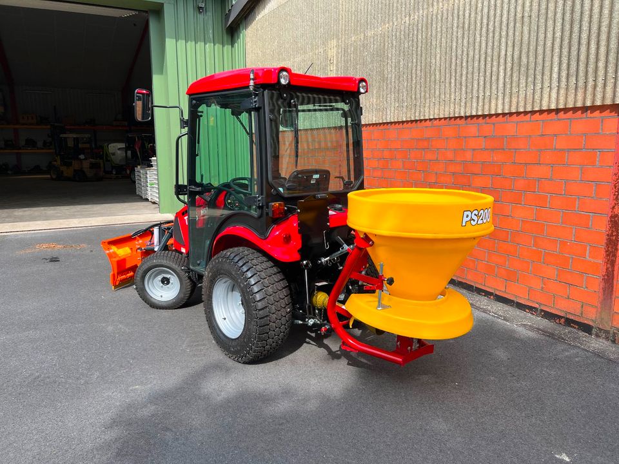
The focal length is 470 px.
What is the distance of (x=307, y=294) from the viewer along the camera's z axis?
3766mm

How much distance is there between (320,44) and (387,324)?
20.0 ft

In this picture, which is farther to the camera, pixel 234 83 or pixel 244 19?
pixel 244 19

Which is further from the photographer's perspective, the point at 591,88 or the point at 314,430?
the point at 591,88

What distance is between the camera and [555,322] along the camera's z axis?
15.1ft

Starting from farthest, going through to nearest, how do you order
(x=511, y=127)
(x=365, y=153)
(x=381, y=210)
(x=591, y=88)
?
(x=365, y=153) > (x=511, y=127) > (x=591, y=88) > (x=381, y=210)

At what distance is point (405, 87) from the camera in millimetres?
6082

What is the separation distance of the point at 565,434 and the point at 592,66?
303 centimetres

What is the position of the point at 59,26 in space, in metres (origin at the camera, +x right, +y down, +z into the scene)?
(-9.51, -7.84, 17.91)

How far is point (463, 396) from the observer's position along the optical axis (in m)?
3.38

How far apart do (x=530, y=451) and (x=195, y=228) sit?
10.7 ft

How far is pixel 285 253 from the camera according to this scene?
358 cm

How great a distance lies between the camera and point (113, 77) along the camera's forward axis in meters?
27.0

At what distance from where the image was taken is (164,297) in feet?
16.9

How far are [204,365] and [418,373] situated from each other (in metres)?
1.72

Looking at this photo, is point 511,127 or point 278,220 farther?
point 511,127

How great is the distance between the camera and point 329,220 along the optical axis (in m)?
3.81

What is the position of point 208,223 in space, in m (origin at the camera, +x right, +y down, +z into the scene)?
(-0.92, -0.08, 4.31)

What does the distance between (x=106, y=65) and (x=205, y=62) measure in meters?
16.1

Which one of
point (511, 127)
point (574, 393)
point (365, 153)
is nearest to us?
point (574, 393)

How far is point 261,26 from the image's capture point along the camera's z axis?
388 inches

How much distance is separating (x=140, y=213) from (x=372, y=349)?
968 cm

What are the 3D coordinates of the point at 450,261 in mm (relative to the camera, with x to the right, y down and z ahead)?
(876, 186, 2926)
